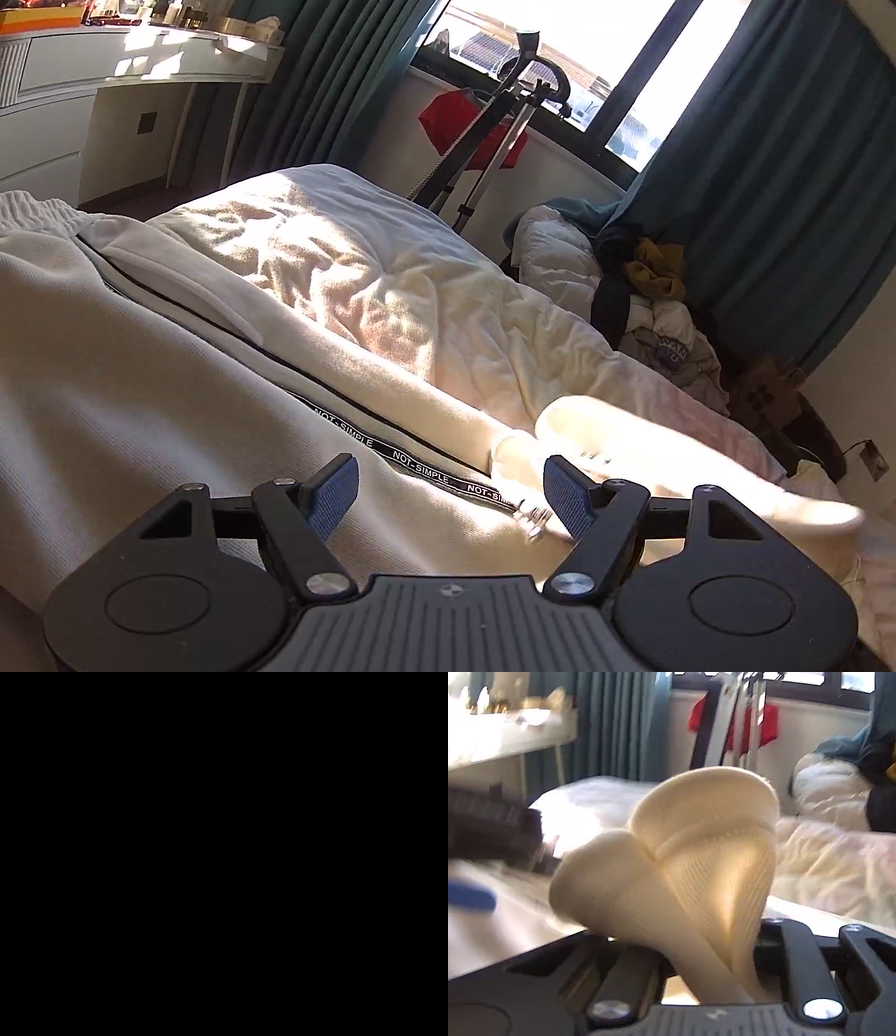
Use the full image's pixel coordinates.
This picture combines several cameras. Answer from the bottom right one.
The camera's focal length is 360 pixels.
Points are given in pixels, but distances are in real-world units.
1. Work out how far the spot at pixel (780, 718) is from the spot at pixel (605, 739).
Approximately 896 mm.
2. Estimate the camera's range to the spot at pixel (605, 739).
Somewhere near 1820 mm.
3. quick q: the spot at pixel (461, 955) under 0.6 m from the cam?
yes
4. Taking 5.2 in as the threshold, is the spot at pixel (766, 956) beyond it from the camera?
no
